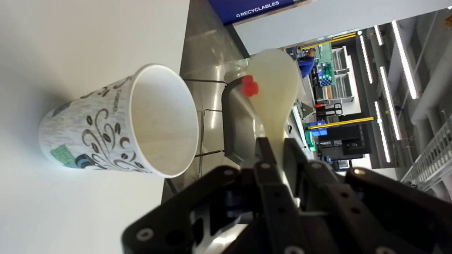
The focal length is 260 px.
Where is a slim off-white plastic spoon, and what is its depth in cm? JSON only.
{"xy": [277, 79], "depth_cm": 18.2}
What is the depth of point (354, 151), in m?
5.363
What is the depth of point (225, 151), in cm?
132.3
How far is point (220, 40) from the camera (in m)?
2.531
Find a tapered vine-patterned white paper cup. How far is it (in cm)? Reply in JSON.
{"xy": [113, 125], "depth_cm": 17.4}
